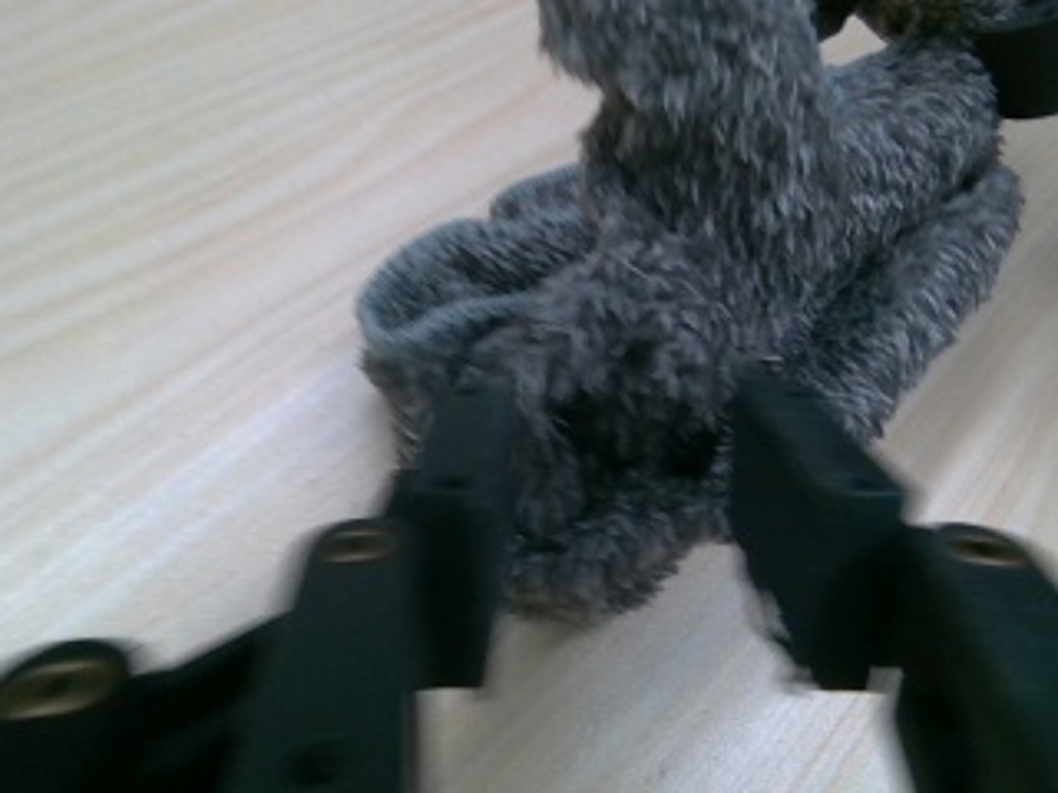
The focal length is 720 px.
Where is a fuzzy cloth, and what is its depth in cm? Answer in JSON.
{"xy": [689, 312], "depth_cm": 11.6}
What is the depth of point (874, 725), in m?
0.144
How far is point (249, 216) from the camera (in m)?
0.183
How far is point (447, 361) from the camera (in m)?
0.129
